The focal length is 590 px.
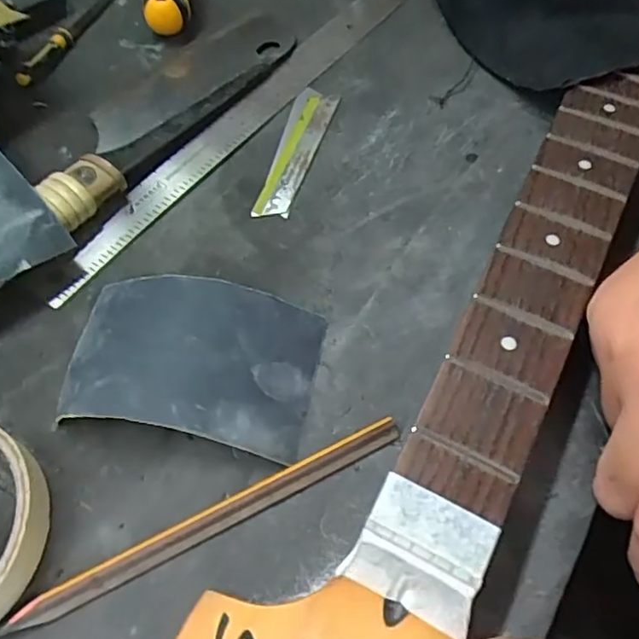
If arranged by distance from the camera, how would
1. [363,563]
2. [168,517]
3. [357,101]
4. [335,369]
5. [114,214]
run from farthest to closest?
[357,101], [114,214], [335,369], [168,517], [363,563]

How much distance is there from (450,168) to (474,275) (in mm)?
74

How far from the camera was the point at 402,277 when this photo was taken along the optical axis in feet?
0.945

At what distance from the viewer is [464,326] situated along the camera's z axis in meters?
0.240

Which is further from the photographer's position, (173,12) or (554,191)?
(173,12)

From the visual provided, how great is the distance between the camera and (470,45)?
0.377 m

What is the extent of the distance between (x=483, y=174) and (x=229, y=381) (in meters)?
0.185

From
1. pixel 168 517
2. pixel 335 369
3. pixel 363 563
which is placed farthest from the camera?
pixel 335 369

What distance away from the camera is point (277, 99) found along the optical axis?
1.163 feet

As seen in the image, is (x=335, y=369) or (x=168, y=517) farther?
(x=335, y=369)

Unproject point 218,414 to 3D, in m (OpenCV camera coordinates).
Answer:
(-0.039, 0.037, 0.233)

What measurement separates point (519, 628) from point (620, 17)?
0.342m

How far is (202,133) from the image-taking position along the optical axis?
332mm

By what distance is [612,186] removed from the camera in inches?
11.13

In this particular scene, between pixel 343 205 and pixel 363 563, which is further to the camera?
pixel 343 205

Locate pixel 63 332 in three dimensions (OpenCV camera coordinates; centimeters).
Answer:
(-11.6, 0.6, 26.9)

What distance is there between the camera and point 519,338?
0.238m

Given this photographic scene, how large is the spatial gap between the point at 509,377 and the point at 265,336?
101 millimetres

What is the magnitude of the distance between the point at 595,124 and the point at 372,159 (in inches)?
4.57

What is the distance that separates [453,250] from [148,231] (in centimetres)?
15.4

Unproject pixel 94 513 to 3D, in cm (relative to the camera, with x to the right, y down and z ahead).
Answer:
(-8.7, 7.4, 22.9)

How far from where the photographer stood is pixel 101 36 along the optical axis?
15.07 inches

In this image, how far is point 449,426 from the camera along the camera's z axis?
0.716 feet
